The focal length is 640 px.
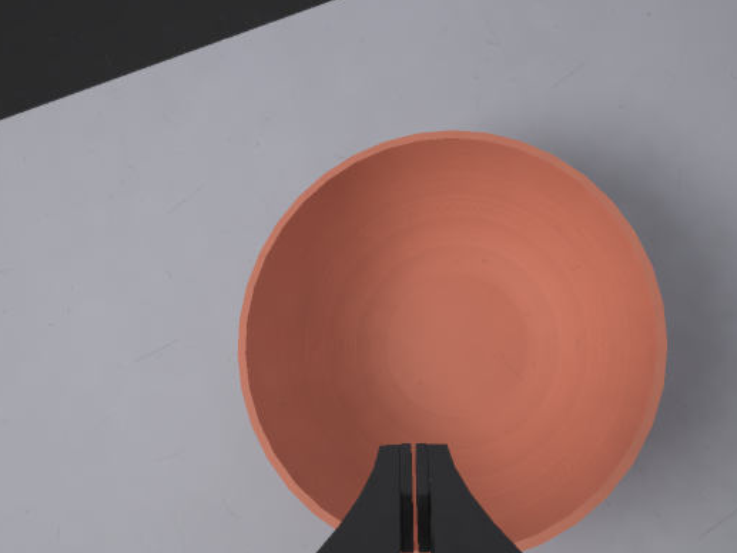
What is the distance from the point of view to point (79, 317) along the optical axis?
1.020 ft

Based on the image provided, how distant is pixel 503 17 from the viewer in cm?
28.5

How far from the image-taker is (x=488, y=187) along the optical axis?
244mm

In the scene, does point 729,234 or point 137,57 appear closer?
point 729,234

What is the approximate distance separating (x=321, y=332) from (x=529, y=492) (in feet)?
0.325

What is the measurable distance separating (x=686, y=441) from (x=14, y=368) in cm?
29.7

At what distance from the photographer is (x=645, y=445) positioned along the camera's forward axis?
237 mm

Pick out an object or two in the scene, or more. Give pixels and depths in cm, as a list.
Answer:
- bowl [455,331]: 26.0 cm

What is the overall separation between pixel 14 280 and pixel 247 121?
0.139 metres

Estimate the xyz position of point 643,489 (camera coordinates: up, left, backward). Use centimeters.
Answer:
(-7.9, -10.2, -23.4)

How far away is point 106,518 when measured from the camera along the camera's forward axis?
0.287 m

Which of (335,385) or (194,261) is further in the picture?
(194,261)

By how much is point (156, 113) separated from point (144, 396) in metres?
0.138

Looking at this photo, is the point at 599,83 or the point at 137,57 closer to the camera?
the point at 599,83

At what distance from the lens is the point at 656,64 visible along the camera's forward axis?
0.263m

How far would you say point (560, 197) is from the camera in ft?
0.743

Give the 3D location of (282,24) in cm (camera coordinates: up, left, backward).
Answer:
(12.4, 4.2, -31.5)

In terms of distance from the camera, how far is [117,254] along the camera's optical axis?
12.30 inches
